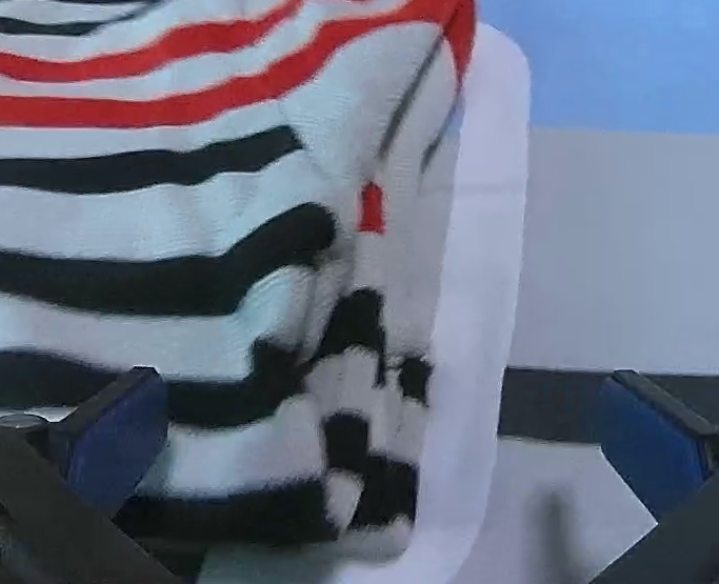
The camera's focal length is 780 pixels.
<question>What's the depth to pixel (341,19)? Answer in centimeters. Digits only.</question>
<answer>24.0</answer>
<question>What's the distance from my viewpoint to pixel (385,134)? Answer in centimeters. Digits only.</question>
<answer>21.8</answer>
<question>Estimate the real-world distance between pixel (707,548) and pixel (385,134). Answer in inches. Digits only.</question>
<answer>6.6</answer>
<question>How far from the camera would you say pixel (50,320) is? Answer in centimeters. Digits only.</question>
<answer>18.5</answer>
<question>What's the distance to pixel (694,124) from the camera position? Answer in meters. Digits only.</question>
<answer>0.246</answer>
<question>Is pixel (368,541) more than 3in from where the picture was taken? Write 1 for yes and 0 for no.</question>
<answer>1</answer>
